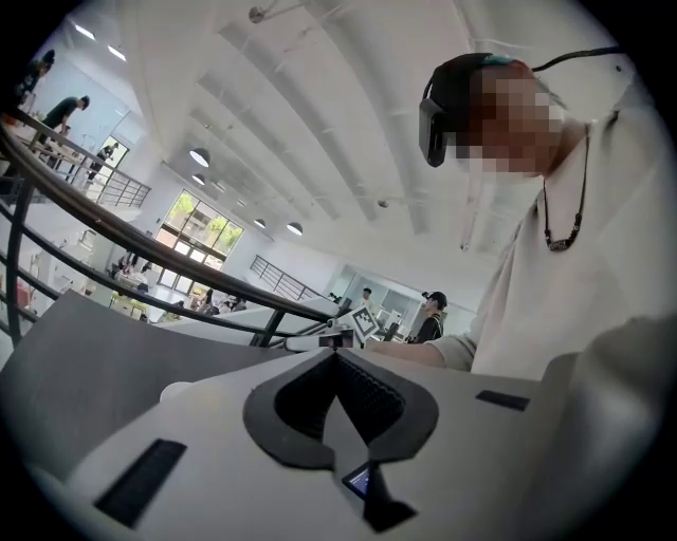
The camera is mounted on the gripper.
The picture puts the surface at x=227, y=370 at a depth of 382 mm.
The camera depth at the surface at x=369, y=332 is 333 mm.
The surface at x=369, y=332 and the surface at x=368, y=322 are 23 mm apart.
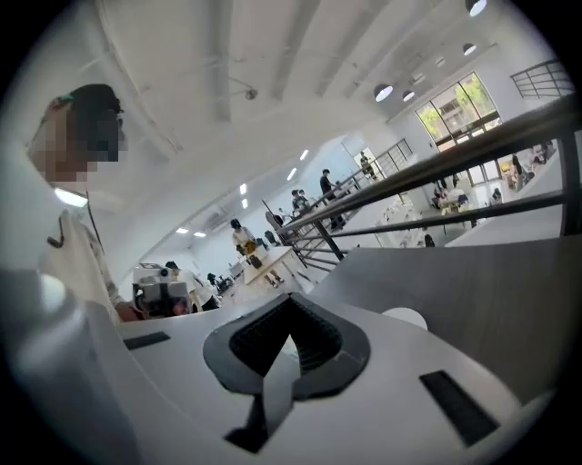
The picture puts the pale long table at x=272, y=264 at a depth of 1662 mm.
The camera depth at the surface at x=404, y=268 is 369 mm.
The pale long table at x=272, y=264 and the surface at x=404, y=268 are 1461 mm apart.
